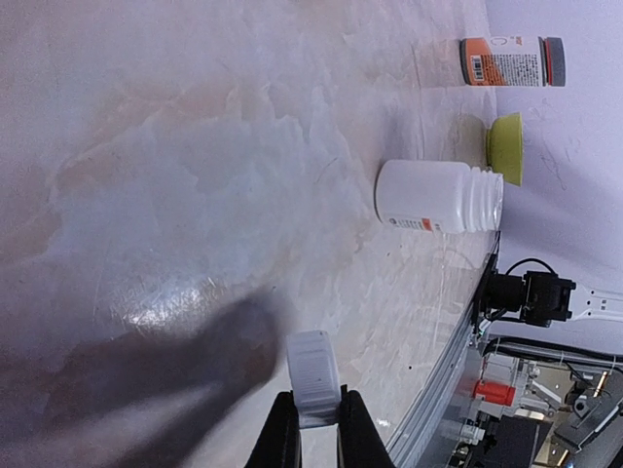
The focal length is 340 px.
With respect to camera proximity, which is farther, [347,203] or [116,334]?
[347,203]

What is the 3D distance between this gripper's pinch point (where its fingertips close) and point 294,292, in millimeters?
39

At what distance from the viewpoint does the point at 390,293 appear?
0.19m

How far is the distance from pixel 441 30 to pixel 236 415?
0.30 metres

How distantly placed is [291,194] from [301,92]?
34 mm

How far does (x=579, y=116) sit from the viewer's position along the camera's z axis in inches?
20.60

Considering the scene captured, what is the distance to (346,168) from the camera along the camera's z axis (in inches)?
5.27

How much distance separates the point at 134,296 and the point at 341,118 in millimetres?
98

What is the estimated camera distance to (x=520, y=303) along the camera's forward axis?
18.68 inches

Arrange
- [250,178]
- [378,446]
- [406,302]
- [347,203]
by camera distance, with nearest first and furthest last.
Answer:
[378,446], [250,178], [347,203], [406,302]

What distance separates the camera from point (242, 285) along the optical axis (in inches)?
3.78

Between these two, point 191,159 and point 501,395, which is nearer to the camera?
point 191,159

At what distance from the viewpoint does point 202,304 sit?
8.5 centimetres

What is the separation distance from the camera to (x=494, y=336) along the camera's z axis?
759mm

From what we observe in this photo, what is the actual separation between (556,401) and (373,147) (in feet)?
4.71

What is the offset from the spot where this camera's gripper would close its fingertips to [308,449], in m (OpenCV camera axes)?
(-0.003, 0.046, 0.041)

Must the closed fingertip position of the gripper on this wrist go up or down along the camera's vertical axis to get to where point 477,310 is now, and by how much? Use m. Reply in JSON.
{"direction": "down", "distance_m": 0.062}

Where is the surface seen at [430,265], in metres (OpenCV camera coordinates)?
(0.088, 0.023, 0.245)

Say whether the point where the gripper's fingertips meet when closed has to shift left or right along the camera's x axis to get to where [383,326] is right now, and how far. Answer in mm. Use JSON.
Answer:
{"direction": "right", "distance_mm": 37}

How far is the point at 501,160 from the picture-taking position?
0.42 m

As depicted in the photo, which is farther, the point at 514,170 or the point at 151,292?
the point at 514,170

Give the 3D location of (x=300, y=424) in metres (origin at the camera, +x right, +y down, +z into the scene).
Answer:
(-0.003, 0.051, 0.083)

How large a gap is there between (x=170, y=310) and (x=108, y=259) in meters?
0.02

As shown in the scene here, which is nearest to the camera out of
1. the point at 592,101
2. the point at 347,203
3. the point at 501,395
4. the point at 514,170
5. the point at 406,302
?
the point at 347,203

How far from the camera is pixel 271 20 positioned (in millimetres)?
91

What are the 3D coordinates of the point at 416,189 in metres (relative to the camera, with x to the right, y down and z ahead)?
(0.045, -0.019, 0.144)

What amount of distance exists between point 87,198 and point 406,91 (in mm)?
173
